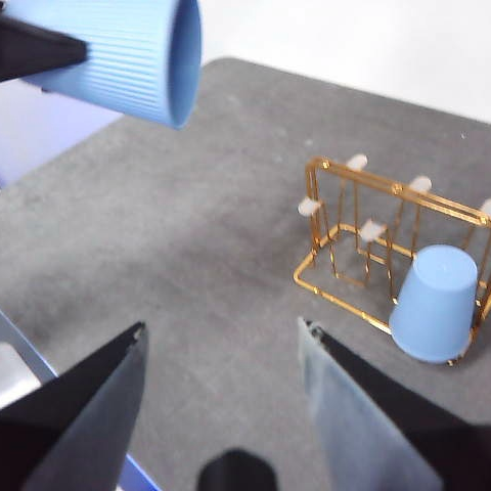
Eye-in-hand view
Would a 9 cm advance of the TCP along its approach vector fall short of the ribbed cup near (117, 50)? Yes or no?
Yes.
On the wrist camera, does the arm need to shift up or down to be pointed dead at the ribbed cup near (117, 50)?
Up.
sideways move needed to align with the ribbed cup near (117, 50)?
6.3 cm to the left.
